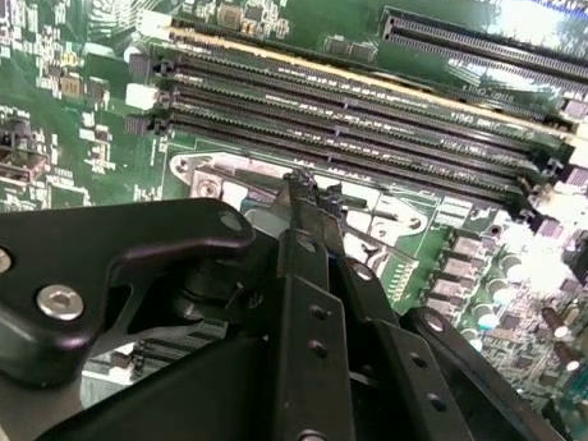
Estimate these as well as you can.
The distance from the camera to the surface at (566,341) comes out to 9 inches.
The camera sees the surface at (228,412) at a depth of 3 inches.
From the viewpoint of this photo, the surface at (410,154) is 7 inches away.
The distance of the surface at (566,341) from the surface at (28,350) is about 9 inches.
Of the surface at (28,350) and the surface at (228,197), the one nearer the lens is the surface at (28,350).
